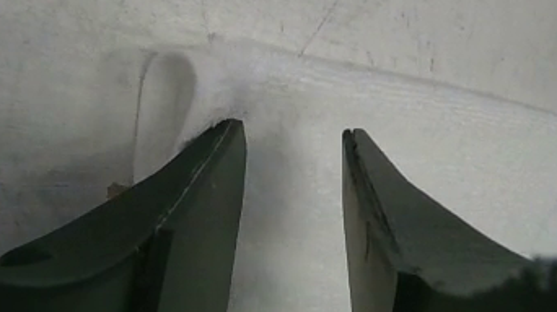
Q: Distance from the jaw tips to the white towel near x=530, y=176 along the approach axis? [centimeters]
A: Roughly 6.3 cm ahead of the tips.
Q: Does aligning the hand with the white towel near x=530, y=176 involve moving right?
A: yep
